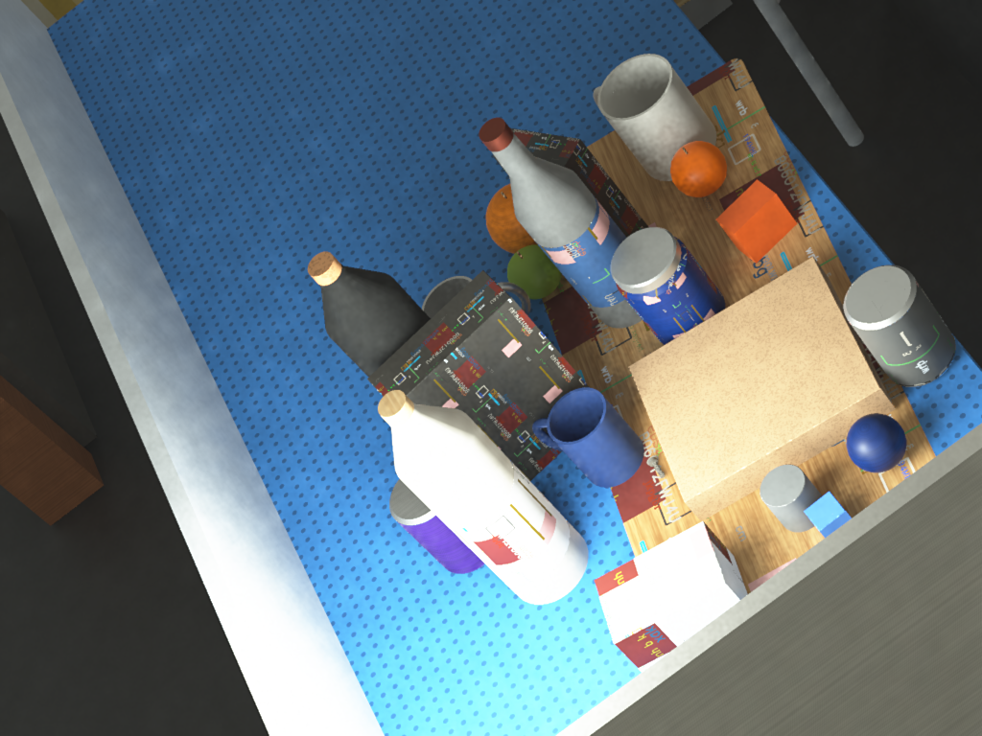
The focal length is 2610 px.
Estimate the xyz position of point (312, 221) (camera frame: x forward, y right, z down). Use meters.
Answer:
(3.123, -0.214, -0.175)

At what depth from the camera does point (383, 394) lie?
2586 millimetres

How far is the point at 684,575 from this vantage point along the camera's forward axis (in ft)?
8.047

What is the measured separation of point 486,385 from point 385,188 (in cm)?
54.3

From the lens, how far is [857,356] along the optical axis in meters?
2.534

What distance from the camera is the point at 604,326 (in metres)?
2.783

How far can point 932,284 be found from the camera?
3821 millimetres

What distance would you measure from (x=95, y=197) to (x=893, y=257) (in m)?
1.305

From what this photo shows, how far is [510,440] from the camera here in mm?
2669

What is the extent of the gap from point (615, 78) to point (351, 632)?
0.664 metres

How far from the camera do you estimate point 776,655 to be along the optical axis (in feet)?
6.924

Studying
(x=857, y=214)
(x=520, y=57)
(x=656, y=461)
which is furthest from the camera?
(x=857, y=214)

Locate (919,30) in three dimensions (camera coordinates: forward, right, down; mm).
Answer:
(4121, 676, -534)

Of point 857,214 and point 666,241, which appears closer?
point 666,241

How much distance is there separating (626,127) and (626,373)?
0.884ft

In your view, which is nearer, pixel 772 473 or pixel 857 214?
pixel 772 473

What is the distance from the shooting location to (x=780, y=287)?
8.644 ft
